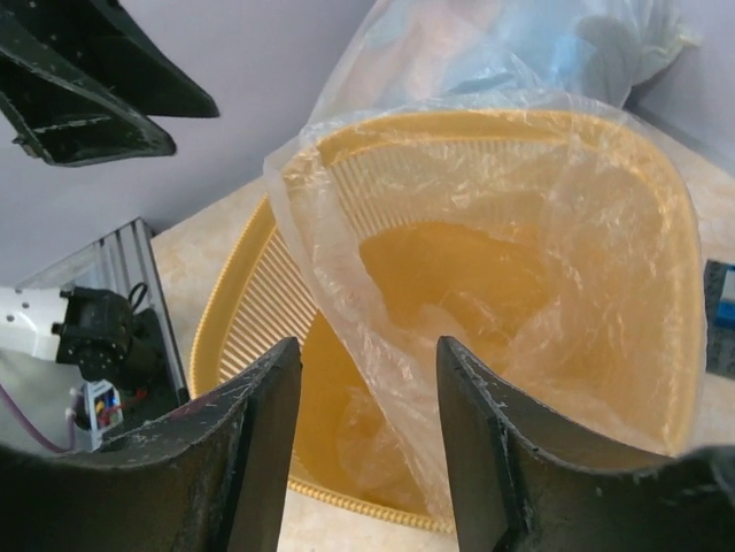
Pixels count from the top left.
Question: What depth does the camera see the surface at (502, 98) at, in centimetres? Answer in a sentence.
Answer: Measured from the camera, the surface at (502, 98) is 31.1 cm away.

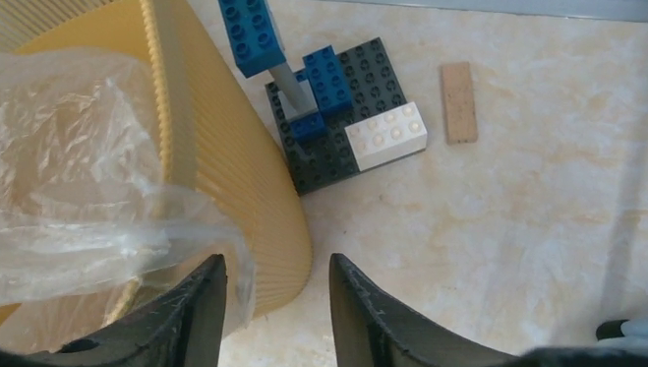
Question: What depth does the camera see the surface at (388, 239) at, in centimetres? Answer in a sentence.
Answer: Measured from the camera, the surface at (388, 239) is 39.9 cm away.

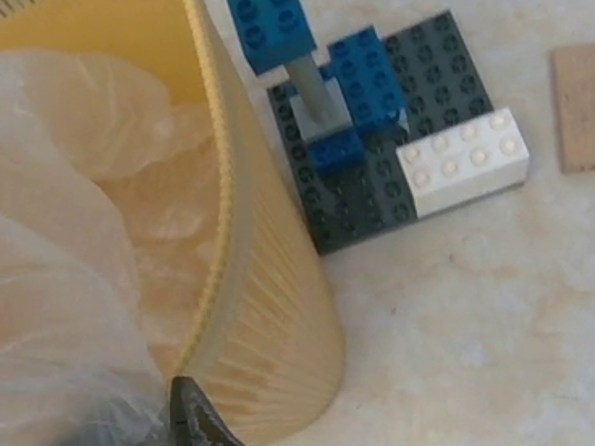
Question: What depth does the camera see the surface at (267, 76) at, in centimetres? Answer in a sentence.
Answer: Measured from the camera, the surface at (267, 76) is 51.9 cm away.

